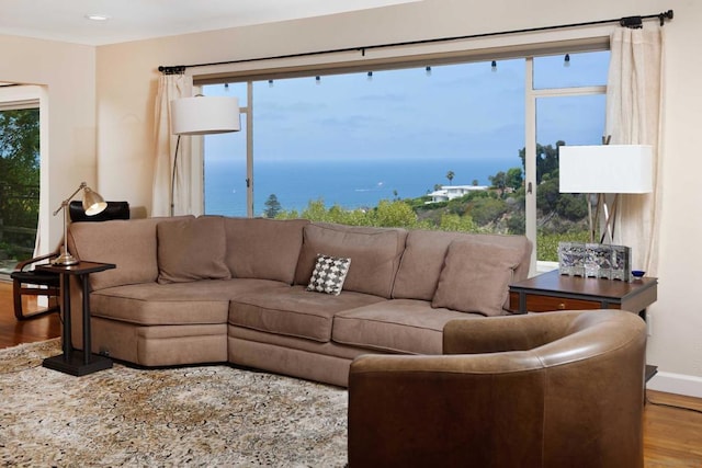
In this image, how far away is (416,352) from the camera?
3.89 m

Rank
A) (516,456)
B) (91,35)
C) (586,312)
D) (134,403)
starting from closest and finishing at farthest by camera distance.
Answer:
(516,456) < (586,312) < (134,403) < (91,35)

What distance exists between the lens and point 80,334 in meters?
4.91

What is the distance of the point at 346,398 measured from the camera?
13.3ft

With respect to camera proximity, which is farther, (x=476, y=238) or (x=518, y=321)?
(x=476, y=238)

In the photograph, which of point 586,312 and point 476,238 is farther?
point 476,238

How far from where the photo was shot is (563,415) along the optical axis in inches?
77.6

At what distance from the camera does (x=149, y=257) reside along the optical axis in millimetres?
5246

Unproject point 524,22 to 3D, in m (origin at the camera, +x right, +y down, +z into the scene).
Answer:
(1.11, -1.35, 4.69)

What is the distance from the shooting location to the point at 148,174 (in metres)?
6.77

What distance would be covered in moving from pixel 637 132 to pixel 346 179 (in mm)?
2375

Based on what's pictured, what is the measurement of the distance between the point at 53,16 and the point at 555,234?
13.7 feet

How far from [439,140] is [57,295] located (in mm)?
3455

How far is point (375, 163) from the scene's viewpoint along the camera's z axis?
5.76m

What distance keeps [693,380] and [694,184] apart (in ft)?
3.71

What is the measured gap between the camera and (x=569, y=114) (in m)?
4.70

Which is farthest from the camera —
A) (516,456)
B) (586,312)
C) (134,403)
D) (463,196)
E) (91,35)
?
(91,35)

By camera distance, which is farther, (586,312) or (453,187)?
(453,187)

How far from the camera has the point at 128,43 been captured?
22.1ft

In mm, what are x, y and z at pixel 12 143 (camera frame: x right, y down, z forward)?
(-3682, -991, 8031)

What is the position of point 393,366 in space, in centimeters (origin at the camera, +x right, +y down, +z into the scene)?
(12, 38, 210)

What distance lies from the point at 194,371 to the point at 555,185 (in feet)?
8.50

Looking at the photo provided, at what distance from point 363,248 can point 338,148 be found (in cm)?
146
